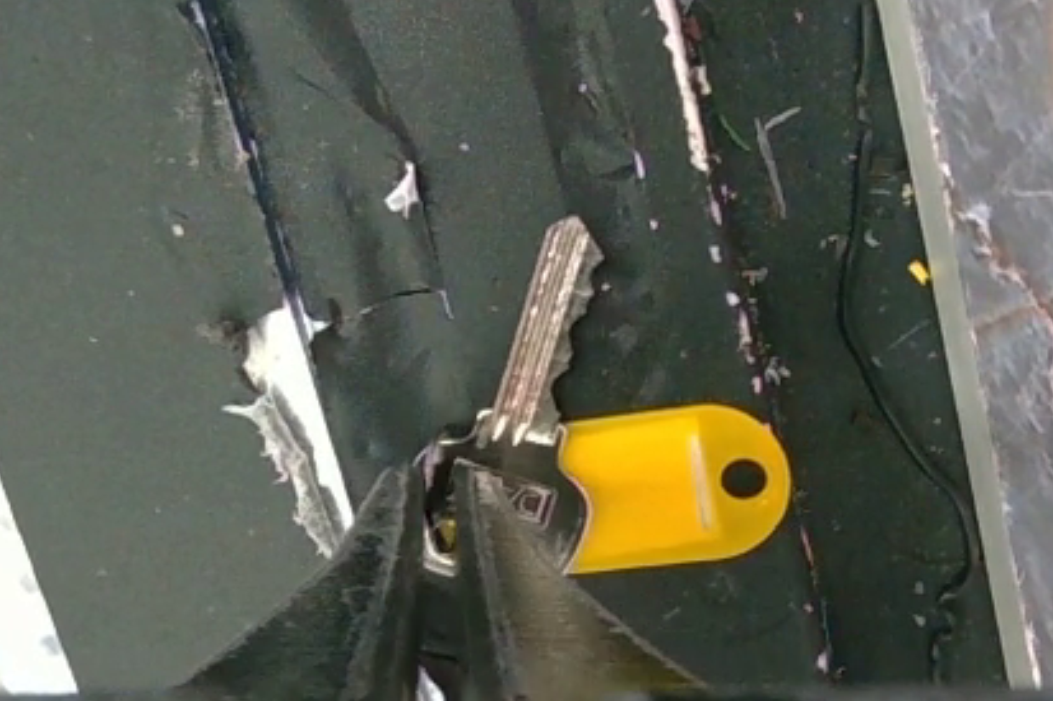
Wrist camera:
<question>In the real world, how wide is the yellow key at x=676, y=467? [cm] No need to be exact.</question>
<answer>3 cm.</answer>
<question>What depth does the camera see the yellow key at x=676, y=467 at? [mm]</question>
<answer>150 mm.</answer>
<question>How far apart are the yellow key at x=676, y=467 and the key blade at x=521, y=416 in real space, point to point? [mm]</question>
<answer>22 mm.</answer>
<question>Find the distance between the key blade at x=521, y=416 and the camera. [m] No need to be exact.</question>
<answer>0.15 m.</answer>
